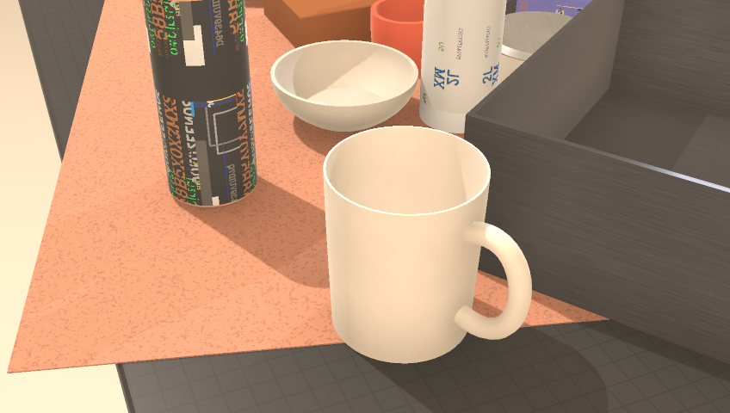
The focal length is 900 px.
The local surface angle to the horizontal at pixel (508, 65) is 90 deg.
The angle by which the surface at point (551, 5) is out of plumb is 0 deg.
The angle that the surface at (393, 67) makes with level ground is 66 deg.
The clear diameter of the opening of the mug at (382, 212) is 7.2 centimeters.
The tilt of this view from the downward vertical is 55 deg.
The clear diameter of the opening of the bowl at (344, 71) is 9.3 centimeters.
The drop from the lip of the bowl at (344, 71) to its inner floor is 2.8 centimeters.
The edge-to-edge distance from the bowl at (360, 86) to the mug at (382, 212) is 12.1 centimeters.
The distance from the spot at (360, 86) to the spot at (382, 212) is 28.0 centimeters.
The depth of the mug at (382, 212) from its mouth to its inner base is 8.5 centimeters.
